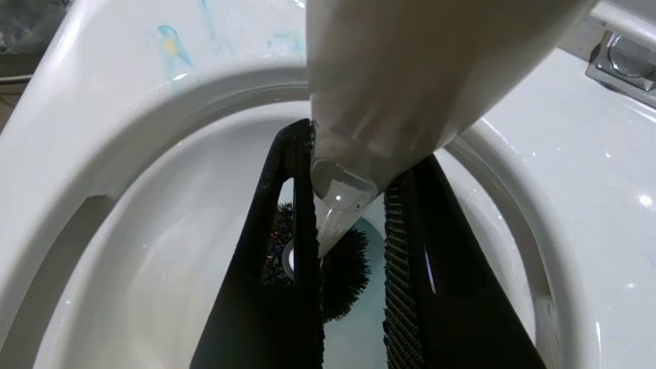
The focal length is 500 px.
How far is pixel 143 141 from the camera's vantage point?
11.30 inches

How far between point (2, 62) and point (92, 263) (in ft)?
0.70

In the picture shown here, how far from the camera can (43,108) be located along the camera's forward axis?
26.2 centimetres

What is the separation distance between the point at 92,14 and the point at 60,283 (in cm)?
16.4

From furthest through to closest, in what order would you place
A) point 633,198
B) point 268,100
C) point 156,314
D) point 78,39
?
1. point 156,314
2. point 268,100
3. point 78,39
4. point 633,198

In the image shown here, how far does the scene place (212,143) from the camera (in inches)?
13.06

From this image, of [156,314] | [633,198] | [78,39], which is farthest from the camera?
[156,314]

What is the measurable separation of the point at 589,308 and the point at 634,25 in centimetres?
12.5

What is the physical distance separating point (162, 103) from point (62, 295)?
0.479ft

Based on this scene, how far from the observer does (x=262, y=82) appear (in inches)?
10.95

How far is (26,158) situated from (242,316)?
238mm

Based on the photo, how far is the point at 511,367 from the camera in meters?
0.07

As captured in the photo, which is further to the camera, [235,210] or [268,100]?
[235,210]

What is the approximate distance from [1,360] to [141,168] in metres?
0.13

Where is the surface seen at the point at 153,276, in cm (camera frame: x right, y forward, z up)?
(-12.9, 36.6, -6.7)

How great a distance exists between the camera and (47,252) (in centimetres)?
27.4

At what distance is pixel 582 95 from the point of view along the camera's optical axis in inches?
9.53

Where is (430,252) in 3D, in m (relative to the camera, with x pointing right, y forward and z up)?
(0.018, 0.092, -0.012)

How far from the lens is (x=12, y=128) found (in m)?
0.26

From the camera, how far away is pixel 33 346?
0.970 ft

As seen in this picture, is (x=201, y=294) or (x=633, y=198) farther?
(x=201, y=294)

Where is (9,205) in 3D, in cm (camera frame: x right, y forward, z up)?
(-17.1, 25.8, -1.1)
